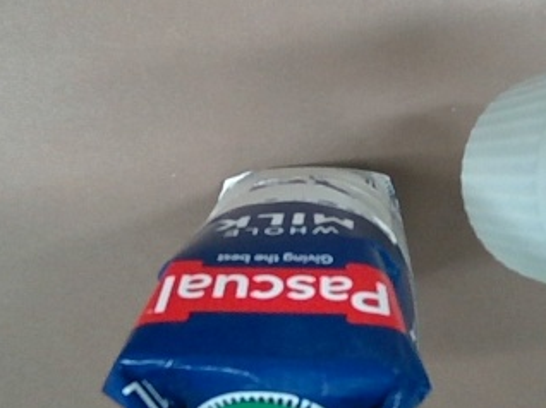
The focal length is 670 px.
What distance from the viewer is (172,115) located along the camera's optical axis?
306 millimetres

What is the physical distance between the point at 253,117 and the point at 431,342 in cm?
13.8

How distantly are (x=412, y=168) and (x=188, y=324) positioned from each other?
201mm

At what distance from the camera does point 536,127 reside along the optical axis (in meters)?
0.182

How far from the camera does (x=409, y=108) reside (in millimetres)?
303

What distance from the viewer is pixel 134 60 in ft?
0.992

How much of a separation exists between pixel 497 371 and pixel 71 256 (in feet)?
0.698

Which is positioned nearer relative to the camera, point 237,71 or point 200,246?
point 200,246

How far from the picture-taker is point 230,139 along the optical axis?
0.307 m

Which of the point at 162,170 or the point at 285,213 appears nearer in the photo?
the point at 285,213

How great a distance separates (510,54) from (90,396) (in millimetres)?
258

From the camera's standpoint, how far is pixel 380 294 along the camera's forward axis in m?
0.136

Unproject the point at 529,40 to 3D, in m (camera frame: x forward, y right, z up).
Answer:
(0.297, 0.118, 0.075)

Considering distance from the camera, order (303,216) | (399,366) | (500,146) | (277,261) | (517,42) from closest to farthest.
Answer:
(399,366)
(277,261)
(303,216)
(500,146)
(517,42)

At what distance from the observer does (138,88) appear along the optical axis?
0.304 meters

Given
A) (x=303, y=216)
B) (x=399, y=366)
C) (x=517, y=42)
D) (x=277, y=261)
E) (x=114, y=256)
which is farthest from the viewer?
(x=114, y=256)

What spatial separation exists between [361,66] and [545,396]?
0.188m

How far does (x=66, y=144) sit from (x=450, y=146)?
17.7cm

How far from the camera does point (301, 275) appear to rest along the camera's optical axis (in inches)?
5.47

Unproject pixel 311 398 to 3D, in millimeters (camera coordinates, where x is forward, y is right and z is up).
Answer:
(116, 7, -34)

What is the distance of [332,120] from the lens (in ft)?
1.000

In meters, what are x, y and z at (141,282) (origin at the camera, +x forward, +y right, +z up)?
(0.319, -0.061, -0.037)

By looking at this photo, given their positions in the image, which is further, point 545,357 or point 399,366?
point 545,357
